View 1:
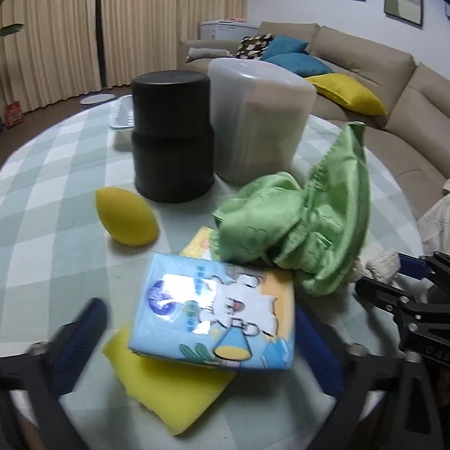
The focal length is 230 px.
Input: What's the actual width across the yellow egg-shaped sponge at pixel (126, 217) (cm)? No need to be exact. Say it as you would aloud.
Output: four centimetres
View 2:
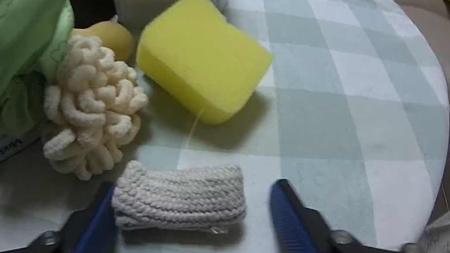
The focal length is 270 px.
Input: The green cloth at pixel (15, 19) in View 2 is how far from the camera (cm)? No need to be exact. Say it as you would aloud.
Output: eight centimetres
